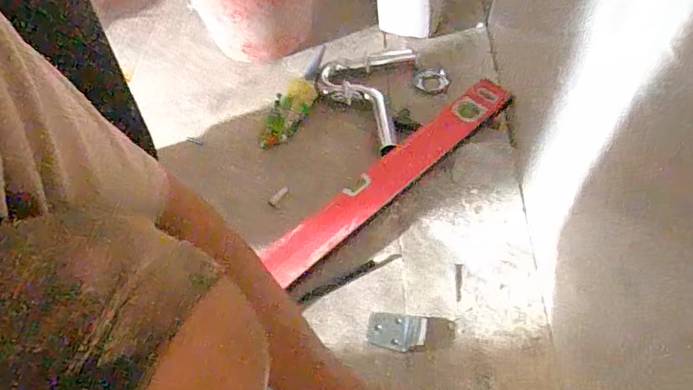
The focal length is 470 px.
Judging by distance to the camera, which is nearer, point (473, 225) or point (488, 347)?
point (488, 347)

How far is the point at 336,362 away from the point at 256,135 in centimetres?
46.2

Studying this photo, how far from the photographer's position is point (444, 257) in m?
0.629

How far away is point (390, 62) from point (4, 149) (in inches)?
28.33

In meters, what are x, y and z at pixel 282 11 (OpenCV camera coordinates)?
(-0.108, -0.307, 0.786)

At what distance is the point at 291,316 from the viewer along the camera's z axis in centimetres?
39.3

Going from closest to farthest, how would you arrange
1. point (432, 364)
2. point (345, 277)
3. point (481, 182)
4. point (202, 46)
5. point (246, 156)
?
point (432, 364)
point (345, 277)
point (481, 182)
point (246, 156)
point (202, 46)

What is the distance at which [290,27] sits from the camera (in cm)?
83.0

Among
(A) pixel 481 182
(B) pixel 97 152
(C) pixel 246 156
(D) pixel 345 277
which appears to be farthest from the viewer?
(C) pixel 246 156

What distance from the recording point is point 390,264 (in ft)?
2.047

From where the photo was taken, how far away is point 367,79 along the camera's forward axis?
0.855 meters

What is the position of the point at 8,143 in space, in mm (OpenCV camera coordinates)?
(-144, -22, 200)

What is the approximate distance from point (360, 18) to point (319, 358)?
64.1cm

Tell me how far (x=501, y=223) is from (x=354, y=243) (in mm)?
210

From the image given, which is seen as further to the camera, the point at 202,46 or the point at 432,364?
the point at 202,46

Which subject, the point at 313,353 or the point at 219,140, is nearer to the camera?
the point at 313,353

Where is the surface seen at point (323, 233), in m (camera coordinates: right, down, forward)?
(-0.030, 0.050, 0.614)

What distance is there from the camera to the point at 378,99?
2.536ft

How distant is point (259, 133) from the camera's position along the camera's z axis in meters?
0.776

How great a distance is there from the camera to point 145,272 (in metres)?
0.279

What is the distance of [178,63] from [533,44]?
70.4 centimetres

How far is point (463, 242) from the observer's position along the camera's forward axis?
0.640 meters

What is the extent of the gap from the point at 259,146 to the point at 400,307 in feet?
1.176
